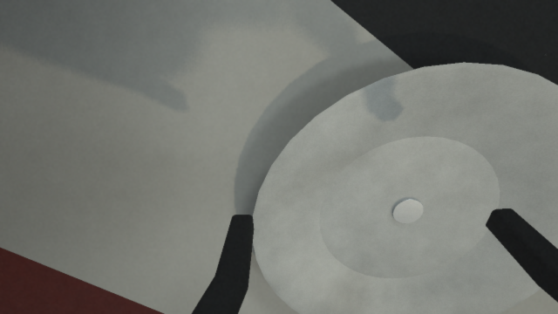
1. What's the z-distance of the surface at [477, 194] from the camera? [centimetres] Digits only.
19.8
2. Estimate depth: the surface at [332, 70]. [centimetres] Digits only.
16.5
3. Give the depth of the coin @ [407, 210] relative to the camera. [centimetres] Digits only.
20.3
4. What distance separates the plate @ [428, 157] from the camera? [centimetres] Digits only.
18.6
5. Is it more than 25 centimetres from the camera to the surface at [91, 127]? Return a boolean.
false
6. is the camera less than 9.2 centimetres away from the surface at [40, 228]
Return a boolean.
false
